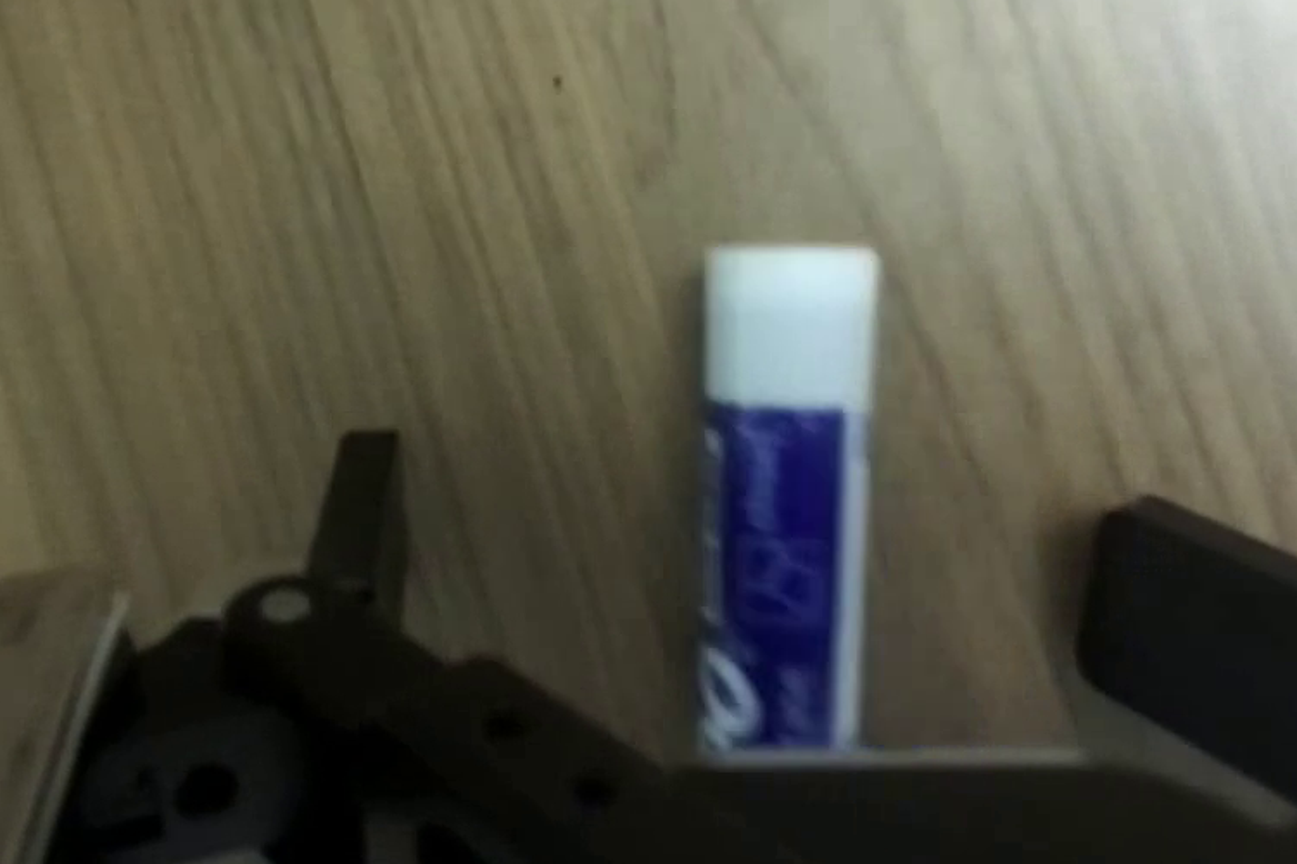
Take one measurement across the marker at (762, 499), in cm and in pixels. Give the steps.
Physical size: about 1.9 cm
Edges: (701, 499), (865, 501)
Apparent size = sqrt((865 - 701)^2 + (501 - 499)^2) = 164 px
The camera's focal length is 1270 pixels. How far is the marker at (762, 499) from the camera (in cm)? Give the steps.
Distance from the camera = focal length * physical size / apparent size = 1270 * 1.9 / 164 = 14.7 cm
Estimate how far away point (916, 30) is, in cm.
14.9
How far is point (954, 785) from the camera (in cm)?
9.4
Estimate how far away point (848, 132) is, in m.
0.152
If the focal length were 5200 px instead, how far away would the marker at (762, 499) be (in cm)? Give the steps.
Distance from the camera = focal length * physical size / apparent size = 5200 * 1.9 / 164 = 60.2 cm
